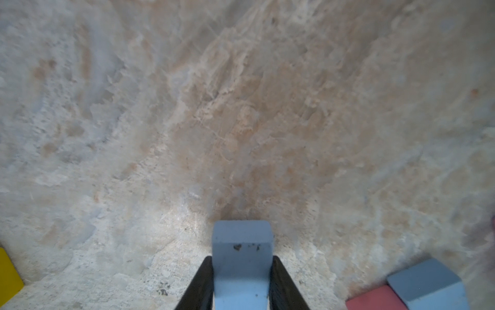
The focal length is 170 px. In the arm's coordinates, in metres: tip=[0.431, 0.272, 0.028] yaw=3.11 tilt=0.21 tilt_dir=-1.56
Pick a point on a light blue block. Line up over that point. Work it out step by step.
Light blue block: pixel (428, 287)
Where the gripper would land: (241, 263)
Error right in the image ≈ 0.102 m
Error up in the image ≈ -0.011 m
Image right, in the arm's axes = (cos(yaw), sin(yaw)) = (cos(3.11), sin(3.11)) = (-1.000, 0.032)
Image up, in the arm's axes = (-sin(yaw), cos(yaw)) = (-0.032, -1.000)
Move = error right × image right + error up × image up = 0.102 × (-1.000, 0.032) + (-0.011) × (-0.032, -1.000) = (-0.102, 0.014) m
Target = tip + move = (0.431, 0.272) + (-0.102, 0.014) = (0.329, 0.286) m
Length of the move = √((-0.102)² + 0.014²) = 0.103 m
Lined up to begin with (within 0.02 m)? 0.103 ≥ 0.02, so no
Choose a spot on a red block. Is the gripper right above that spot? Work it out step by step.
Red block: pixel (379, 299)
Where the gripper would land: (241, 263)
Error right in the image ≈ 0.085 m
Error up in the image ≈ -0.028 m
Image right, in the arm's axes = (cos(yaw), sin(yaw)) = (cos(3.11), sin(3.11)) = (-1.000, 0.032)
Image up, in the arm's axes = (-sin(yaw), cos(yaw)) = (-0.032, -1.000)
Move = error right × image right + error up × image up = 0.085 × (-1.000, 0.032) + (-0.028) × (-0.032, -1.000) = (-0.084, 0.031) m
Target = tip + move = (0.431, 0.272) + (-0.084, 0.031) = (0.347, 0.303) m
Length of the move = √((-0.084)² + 0.031²) = 0.090 m
Lined up (within 0.02 m)? 0.090 ≥ 0.02, so no
